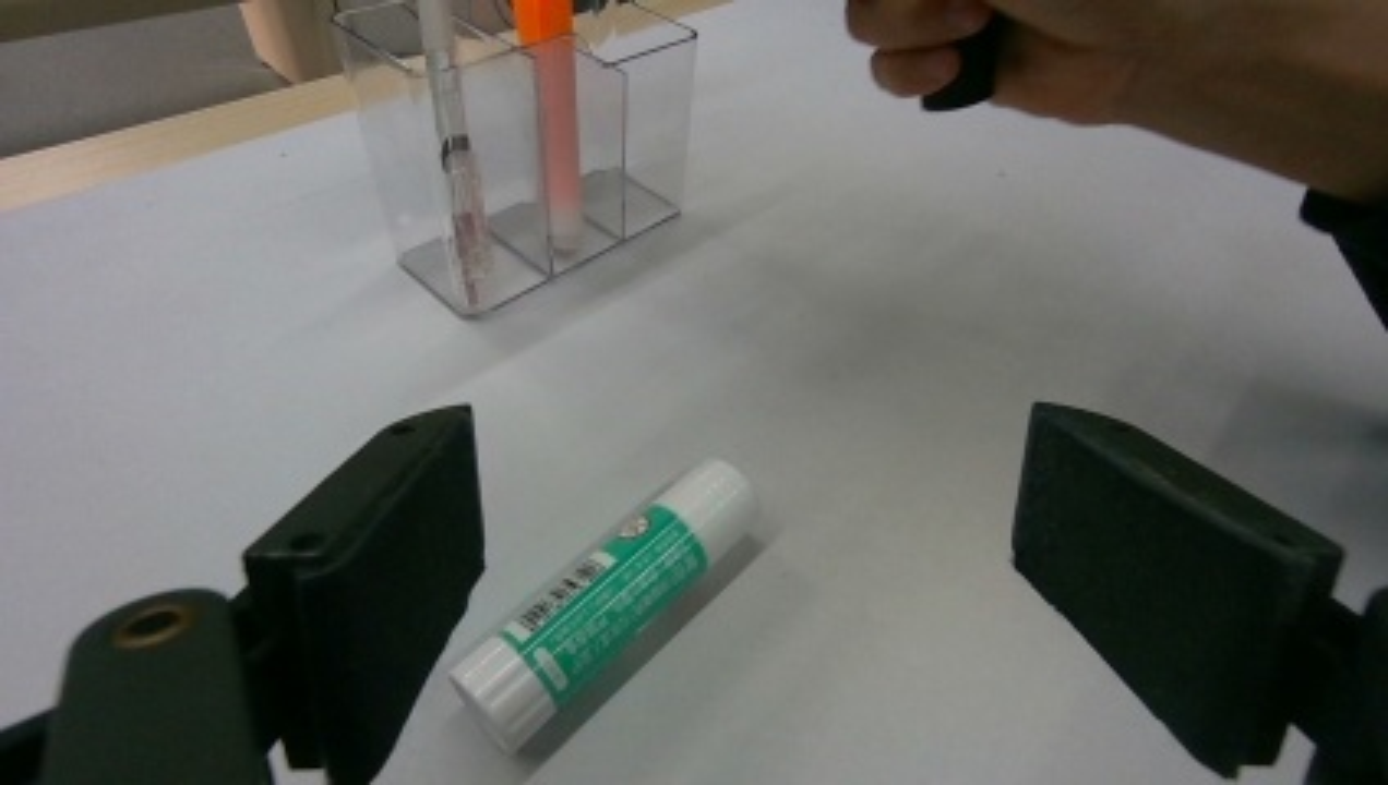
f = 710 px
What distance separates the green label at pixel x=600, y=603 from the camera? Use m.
0.184 m.
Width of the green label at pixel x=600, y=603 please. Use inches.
0.9 in.
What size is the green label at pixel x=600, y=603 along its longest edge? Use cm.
5.5 cm.
